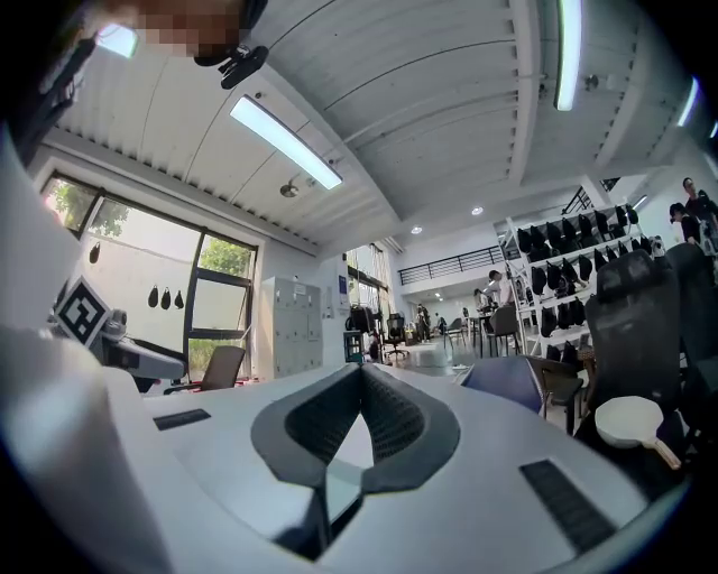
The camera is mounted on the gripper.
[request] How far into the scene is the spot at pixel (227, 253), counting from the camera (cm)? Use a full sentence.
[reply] The range from the camera to the spot at pixel (227, 253) is 235.3 centimeters.
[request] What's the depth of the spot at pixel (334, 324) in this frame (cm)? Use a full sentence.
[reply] The spot at pixel (334, 324) is at a depth of 299.9 centimeters.
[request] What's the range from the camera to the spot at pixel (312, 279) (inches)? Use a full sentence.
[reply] From the viewpoint of this photo, the spot at pixel (312, 279) is 135.7 inches away.
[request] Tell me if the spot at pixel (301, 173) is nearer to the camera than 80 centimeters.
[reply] no
